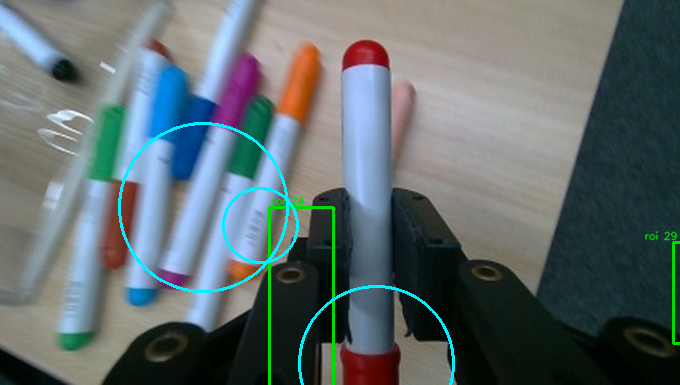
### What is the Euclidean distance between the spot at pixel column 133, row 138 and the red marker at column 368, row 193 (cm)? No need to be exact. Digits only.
16

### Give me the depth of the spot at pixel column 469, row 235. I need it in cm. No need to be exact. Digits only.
18

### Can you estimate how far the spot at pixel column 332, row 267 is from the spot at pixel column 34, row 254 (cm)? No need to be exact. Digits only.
21

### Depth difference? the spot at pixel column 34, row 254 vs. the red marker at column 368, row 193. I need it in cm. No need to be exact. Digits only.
9

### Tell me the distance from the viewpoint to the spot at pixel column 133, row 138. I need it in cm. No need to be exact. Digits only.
20

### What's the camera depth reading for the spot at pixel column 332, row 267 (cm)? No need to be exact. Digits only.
8

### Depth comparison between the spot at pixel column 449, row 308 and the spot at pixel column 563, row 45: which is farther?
spot at pixel column 563, row 45

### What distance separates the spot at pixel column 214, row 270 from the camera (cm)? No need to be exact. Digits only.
18

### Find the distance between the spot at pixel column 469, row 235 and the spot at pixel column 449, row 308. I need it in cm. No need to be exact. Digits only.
11

